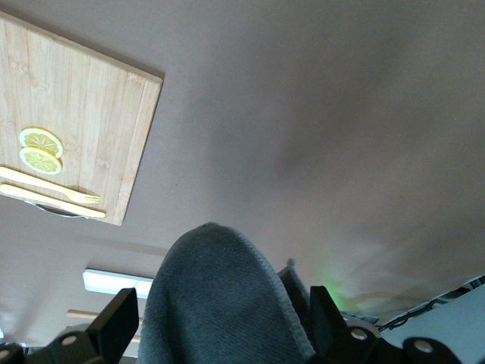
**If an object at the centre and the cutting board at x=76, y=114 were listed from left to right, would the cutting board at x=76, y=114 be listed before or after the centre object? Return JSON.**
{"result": "before"}

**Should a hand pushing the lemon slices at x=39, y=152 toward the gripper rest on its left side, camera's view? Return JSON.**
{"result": "yes"}

